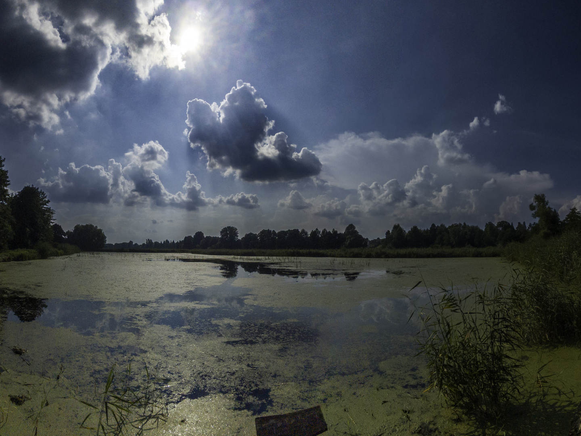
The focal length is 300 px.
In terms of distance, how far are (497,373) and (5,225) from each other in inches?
880

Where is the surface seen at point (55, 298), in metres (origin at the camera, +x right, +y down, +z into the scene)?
(-5.07, 1.75, 6.12)

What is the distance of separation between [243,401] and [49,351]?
8.24ft

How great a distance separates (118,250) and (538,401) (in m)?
52.3

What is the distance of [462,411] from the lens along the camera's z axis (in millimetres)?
2200

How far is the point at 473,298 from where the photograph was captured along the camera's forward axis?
19.2 ft

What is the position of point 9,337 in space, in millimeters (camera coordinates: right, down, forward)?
(-3592, 1530, 3585)

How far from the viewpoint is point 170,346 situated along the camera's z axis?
3.60 m

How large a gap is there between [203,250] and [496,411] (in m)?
37.0

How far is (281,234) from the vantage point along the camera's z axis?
49.3 metres

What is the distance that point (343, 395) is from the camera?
2.60m

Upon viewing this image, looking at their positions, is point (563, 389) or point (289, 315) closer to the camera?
point (563, 389)

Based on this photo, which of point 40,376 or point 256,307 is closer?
point 40,376

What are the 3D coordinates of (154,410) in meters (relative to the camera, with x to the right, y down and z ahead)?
(-1.04, 1.47, 2.21)

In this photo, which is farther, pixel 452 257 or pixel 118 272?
pixel 452 257

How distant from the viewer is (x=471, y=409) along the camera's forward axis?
2181mm

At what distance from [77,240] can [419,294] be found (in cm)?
5903

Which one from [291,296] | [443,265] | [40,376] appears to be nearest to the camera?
[40,376]

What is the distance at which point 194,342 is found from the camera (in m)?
3.81

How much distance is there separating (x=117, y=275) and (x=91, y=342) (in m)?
7.73

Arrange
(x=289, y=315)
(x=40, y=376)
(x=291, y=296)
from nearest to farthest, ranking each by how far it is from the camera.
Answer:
1. (x=40, y=376)
2. (x=289, y=315)
3. (x=291, y=296)

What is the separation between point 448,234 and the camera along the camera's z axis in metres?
40.9

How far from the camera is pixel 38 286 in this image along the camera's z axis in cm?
738
